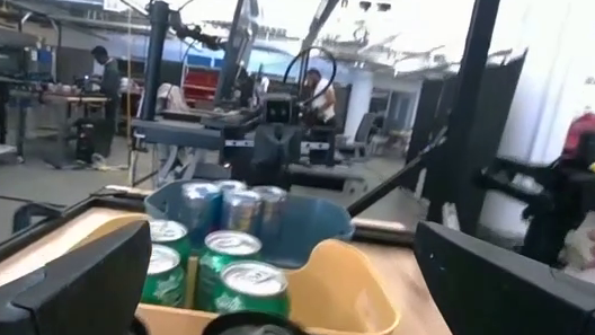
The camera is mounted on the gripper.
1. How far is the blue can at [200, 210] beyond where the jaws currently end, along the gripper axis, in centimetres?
34.6
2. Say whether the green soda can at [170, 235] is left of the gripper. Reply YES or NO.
YES
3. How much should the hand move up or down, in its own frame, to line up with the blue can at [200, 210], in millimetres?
down by 159
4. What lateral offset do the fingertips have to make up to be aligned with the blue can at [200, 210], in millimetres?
left by 81
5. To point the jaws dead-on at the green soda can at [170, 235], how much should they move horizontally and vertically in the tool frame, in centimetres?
left by 8.8, down by 11.8
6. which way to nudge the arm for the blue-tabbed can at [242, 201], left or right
left
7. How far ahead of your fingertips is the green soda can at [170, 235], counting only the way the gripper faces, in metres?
0.207
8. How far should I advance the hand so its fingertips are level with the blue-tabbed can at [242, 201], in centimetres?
34.0
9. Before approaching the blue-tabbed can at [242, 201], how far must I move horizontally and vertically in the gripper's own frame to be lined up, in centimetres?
left by 2.4, down by 14.3
